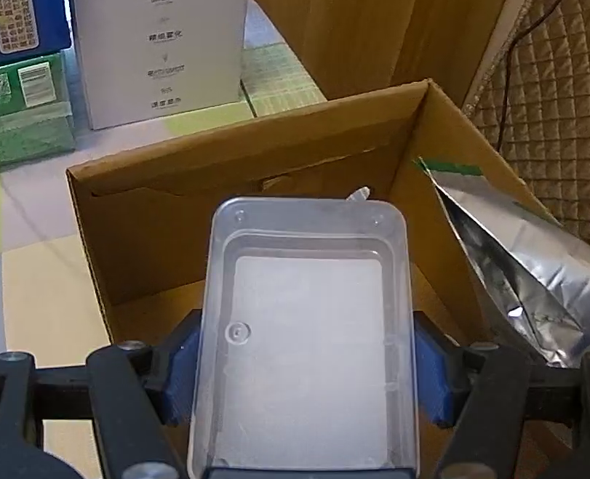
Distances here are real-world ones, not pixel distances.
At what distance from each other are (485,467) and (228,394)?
0.244 feet

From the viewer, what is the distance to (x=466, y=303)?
0.34 metres

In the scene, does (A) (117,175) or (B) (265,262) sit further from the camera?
(A) (117,175)

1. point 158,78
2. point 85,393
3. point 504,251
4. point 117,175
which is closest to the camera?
point 85,393

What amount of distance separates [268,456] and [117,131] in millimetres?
362

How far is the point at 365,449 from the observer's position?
120 mm

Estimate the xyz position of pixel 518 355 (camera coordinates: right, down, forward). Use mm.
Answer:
(43, 23, 97)

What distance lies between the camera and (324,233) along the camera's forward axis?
148 millimetres

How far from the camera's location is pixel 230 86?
445 mm

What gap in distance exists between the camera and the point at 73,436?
28.4 centimetres

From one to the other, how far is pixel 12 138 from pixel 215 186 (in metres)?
0.19

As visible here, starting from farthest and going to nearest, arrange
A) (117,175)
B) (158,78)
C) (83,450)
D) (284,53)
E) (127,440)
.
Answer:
(284,53) → (158,78) → (83,450) → (117,175) → (127,440)

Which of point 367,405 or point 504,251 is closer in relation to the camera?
point 367,405

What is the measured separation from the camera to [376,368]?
0.13m

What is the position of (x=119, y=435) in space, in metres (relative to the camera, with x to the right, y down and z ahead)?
(-0.025, 0.029, 0.072)

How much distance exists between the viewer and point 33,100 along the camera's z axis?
0.34 metres

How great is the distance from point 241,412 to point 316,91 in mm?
401

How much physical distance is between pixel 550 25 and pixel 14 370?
0.76 metres

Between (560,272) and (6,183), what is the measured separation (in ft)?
1.25

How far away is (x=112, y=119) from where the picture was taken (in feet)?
1.37

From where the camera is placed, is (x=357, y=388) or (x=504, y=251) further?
(x=504, y=251)

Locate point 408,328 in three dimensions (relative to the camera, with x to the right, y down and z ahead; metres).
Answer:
(0.028, 0.023, 0.134)

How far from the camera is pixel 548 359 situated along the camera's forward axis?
0.17 m
